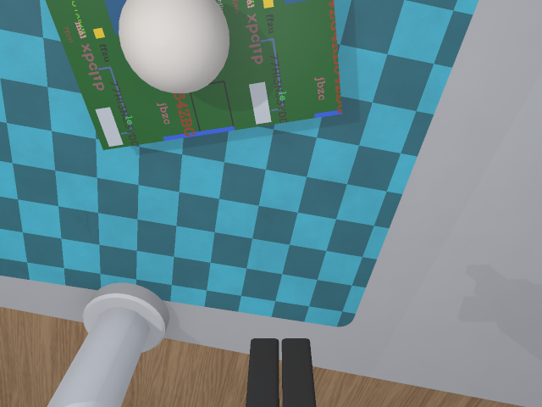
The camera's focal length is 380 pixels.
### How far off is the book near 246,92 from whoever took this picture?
I'd say 28.6 centimetres.

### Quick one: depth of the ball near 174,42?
20.9 centimetres or so.

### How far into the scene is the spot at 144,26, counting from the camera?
Roughly 20.7 centimetres from the viewpoint.

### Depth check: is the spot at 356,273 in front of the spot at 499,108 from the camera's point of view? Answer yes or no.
no

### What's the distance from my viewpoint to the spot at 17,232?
It's 38.3 centimetres away.

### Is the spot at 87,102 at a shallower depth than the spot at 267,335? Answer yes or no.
yes

